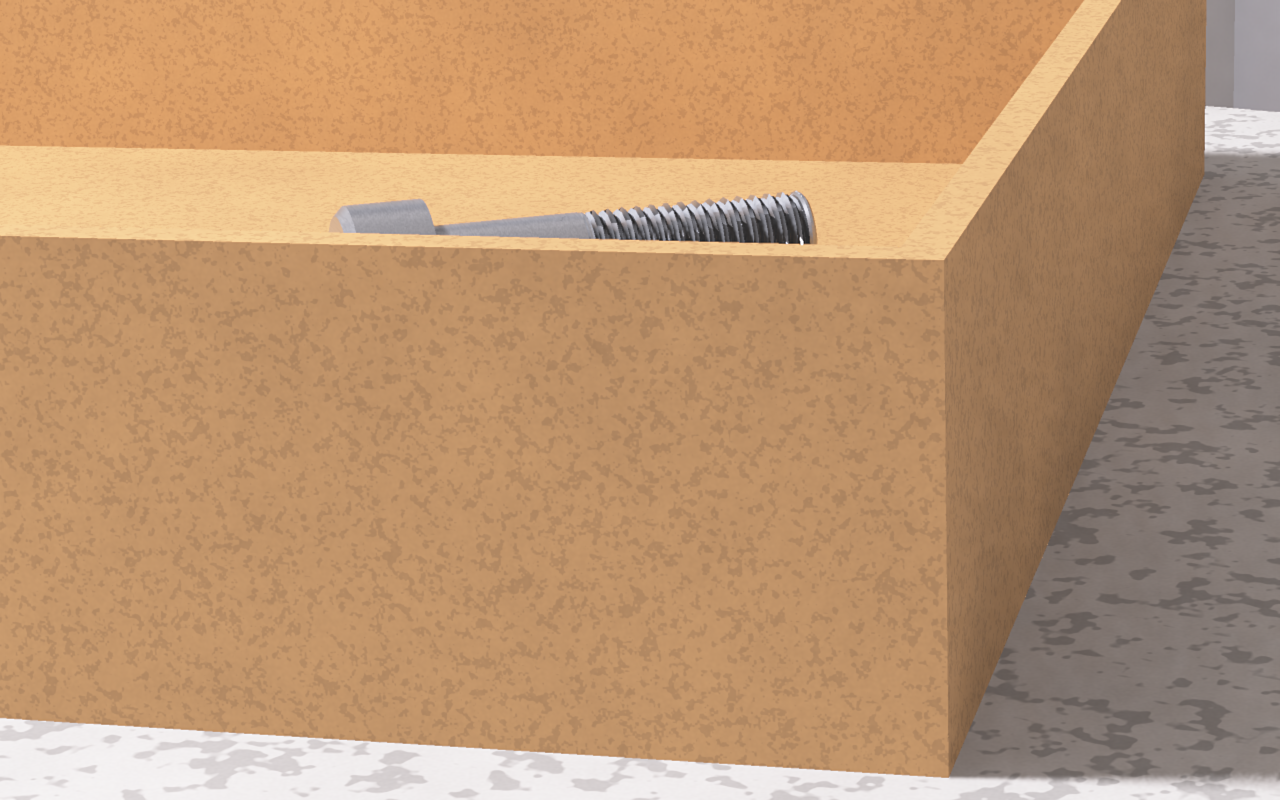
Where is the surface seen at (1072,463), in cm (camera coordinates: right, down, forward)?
(7.7, 1.1, 60.9)

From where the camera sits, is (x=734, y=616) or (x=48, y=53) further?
(x=48, y=53)

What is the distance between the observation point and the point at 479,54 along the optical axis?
0.884m

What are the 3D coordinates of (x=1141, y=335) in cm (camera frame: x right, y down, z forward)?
(10.4, -1.3, 70.8)

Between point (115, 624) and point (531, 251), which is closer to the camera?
point (531, 251)

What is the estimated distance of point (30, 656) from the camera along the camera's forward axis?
512 mm

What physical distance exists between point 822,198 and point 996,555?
317 millimetres

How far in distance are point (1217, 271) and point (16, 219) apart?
11.47 inches

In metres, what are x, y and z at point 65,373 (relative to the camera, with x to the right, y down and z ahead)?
(-0.084, -0.004, 0.498)

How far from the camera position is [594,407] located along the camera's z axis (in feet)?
1.572

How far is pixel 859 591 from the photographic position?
47.7 centimetres

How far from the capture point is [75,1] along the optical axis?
0.908 metres

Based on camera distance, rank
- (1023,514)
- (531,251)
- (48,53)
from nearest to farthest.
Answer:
1. (531,251)
2. (1023,514)
3. (48,53)

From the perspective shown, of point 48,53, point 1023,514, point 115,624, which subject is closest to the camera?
point 115,624

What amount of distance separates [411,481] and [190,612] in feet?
0.136

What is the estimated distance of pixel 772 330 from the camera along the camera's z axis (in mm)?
470

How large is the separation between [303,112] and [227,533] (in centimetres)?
41.4

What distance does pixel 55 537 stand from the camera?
506mm

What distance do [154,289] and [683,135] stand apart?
39.8 centimetres

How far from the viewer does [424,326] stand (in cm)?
48.2

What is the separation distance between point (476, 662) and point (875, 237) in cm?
31.2

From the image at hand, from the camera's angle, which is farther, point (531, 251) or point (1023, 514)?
point (1023, 514)

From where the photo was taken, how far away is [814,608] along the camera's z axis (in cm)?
47.9
